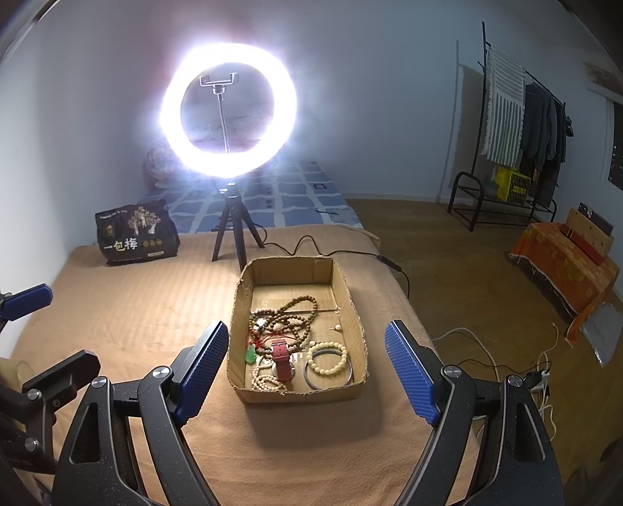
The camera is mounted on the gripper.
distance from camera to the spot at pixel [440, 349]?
27.5 in, roughly.

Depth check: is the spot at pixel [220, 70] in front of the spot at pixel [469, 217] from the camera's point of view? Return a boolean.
True

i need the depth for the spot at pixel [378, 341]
14.6 in or so.

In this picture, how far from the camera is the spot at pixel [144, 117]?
36.2 in, roughly.

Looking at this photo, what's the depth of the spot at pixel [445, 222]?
It's 61.8 in away.

